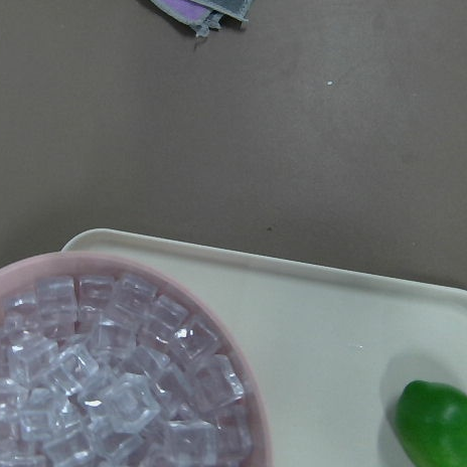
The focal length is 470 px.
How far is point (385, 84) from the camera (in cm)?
35.4
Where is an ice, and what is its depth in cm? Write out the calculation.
Location: (214, 380)
Opposite edges: (204, 358), (223, 406)
Apparent span = √((223 - 204)² + (406 - 358)²) = 52 px
Physical span ≈ 2.7 cm
Depth = focal length · physical span / apparent span = 470 · 2.7 / 52 = 24.4 cm
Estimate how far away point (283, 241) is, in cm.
34.0
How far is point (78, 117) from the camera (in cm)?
37.8
